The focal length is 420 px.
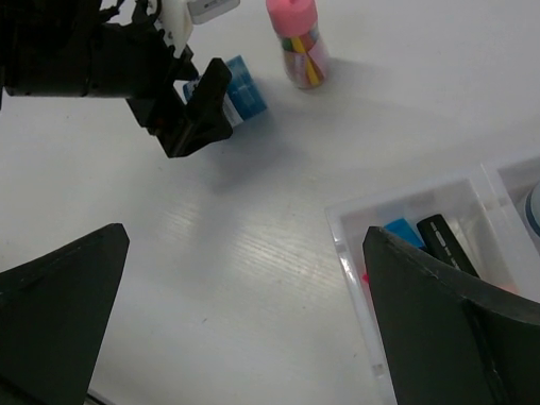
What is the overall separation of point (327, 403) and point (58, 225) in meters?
0.355

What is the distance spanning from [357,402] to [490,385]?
323 millimetres

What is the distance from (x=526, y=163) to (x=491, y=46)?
0.173 metres

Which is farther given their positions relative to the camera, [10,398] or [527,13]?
[527,13]

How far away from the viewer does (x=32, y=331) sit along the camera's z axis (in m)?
0.091

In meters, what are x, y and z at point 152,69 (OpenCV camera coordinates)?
(-0.094, -0.107, 0.326)

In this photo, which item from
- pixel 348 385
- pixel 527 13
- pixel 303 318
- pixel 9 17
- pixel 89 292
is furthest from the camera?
pixel 527 13

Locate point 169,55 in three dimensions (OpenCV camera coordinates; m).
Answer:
(-0.080, -0.116, 0.323)

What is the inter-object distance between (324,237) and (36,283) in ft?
1.085

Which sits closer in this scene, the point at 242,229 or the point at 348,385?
the point at 348,385

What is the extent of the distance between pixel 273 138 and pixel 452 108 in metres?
0.182

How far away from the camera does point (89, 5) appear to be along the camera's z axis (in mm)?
259

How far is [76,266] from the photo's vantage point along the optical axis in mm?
111

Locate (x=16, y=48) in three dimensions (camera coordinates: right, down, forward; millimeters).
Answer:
(-157, -95, 247)

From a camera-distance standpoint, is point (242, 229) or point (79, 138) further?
point (79, 138)

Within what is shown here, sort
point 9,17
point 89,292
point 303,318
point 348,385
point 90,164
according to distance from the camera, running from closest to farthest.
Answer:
1. point 89,292
2. point 9,17
3. point 348,385
4. point 303,318
5. point 90,164

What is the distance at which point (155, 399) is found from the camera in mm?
403

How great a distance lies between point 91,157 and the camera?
504mm

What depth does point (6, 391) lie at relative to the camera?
0.083 metres

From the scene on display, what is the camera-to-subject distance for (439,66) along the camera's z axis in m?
0.426

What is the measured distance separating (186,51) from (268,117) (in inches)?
6.15

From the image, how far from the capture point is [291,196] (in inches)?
16.77

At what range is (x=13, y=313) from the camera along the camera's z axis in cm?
8.4
